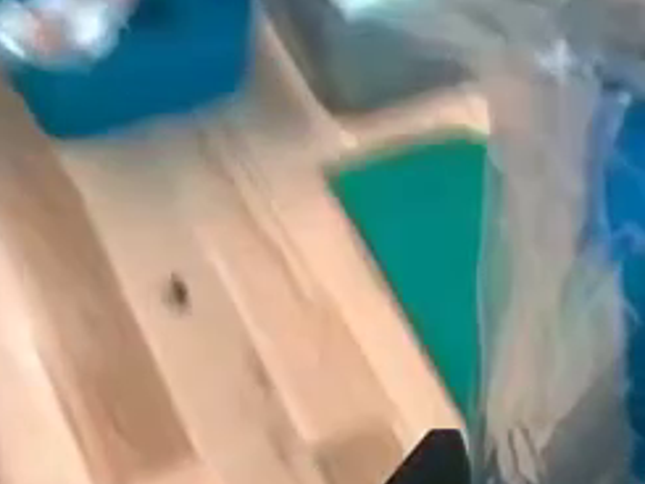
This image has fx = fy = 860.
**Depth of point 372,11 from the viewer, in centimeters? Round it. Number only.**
42

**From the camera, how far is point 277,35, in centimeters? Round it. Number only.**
50

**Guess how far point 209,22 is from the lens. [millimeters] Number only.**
421

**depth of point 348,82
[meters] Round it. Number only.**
0.45

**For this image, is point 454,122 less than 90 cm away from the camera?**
yes

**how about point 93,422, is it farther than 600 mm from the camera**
no

